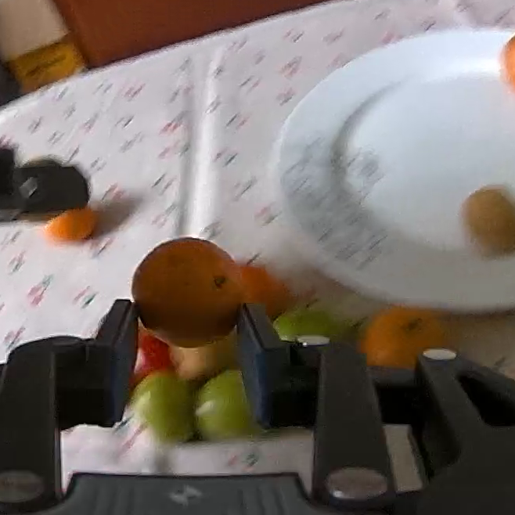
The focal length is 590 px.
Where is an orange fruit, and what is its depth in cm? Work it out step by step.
Pixel: (189, 290)
Opposite edges: (173, 239), (200, 346)
Size in the image = √((200 - 173)² + (346 - 239)²) = 110 px
True size ≈ 2.8 cm
Distance = focal length · true size / size in the image = 590 · 2.8 / 110 = 15.0 cm
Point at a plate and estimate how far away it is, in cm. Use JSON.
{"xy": [427, 153], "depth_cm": 28.2}
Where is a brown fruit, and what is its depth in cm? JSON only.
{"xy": [495, 220], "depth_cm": 21.1}
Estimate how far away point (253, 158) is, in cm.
33.4
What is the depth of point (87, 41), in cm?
48.1
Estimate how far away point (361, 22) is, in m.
0.40
